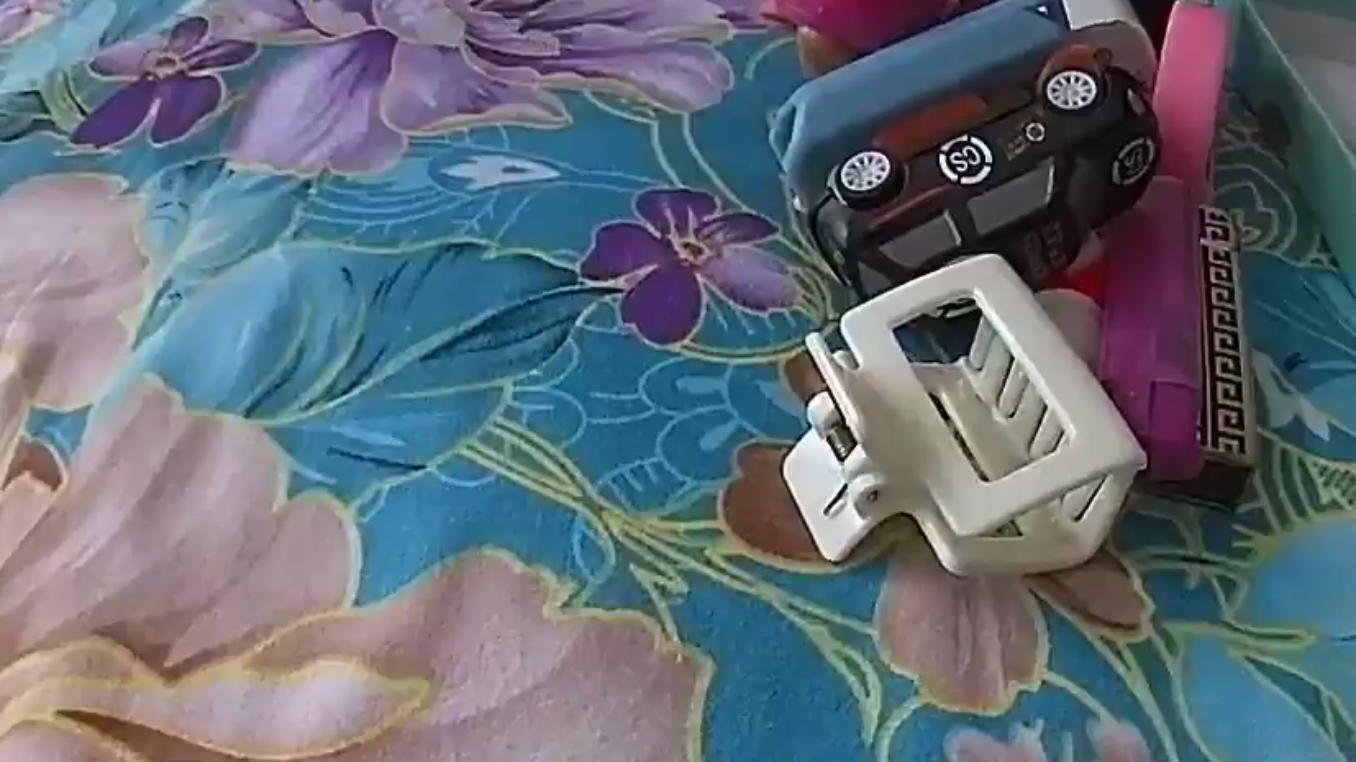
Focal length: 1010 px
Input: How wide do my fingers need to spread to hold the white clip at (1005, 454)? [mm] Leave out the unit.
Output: 54
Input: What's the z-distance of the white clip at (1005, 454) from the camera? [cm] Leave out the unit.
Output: 16.4
